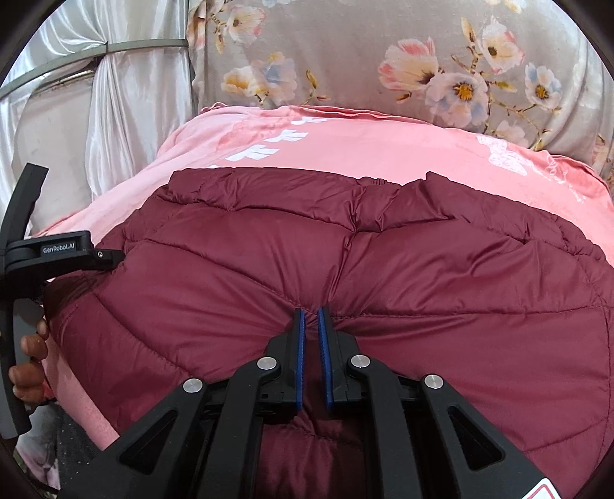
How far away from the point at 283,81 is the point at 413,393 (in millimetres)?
846

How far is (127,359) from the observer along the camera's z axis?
0.327 feet

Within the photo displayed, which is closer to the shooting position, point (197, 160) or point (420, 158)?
point (420, 158)

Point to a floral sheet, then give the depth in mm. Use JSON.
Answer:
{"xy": [345, 58], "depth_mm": 498}

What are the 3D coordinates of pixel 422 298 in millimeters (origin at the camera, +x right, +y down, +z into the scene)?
(61, 23, 114)

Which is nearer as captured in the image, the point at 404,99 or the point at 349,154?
the point at 349,154

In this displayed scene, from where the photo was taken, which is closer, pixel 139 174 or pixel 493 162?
pixel 493 162

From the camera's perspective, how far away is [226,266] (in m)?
0.151

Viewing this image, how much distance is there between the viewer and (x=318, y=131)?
0.577 m

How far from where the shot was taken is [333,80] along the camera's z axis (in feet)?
1.893

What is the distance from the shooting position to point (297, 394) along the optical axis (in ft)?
0.221

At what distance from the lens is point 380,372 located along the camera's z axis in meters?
0.070

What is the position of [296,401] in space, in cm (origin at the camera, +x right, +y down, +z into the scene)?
(-0.4, 4.6, 6.4)

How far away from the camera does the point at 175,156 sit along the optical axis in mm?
549

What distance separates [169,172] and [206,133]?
0.609 ft

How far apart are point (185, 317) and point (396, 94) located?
737 mm

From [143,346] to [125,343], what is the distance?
1.5 cm

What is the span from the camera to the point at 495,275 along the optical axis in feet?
0.369
